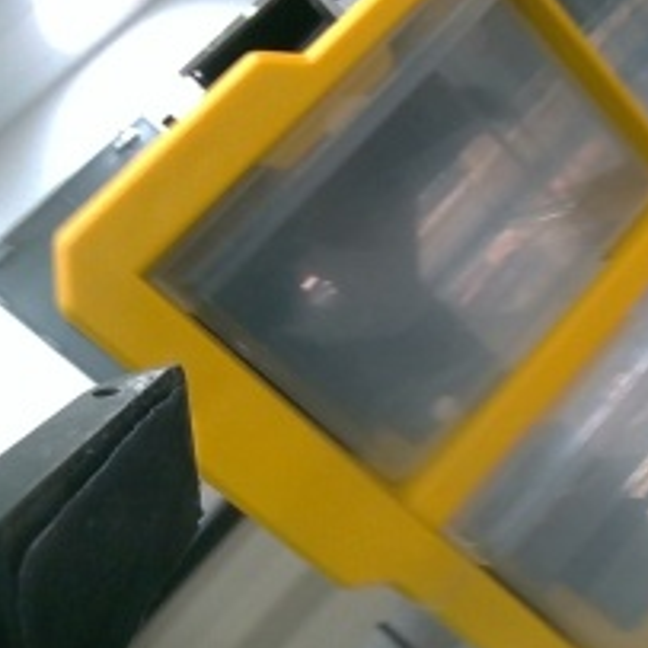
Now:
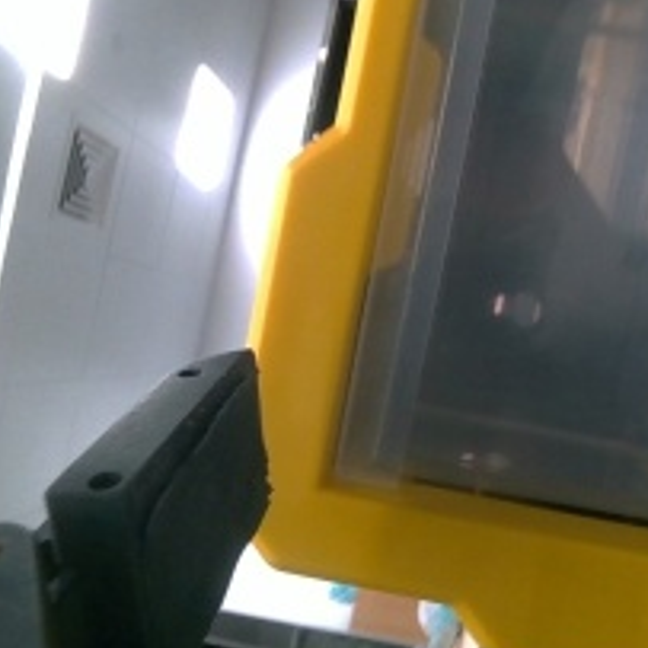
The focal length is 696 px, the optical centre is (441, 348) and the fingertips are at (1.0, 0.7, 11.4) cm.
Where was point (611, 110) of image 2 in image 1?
[474, 204]
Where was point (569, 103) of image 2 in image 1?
[435, 179]
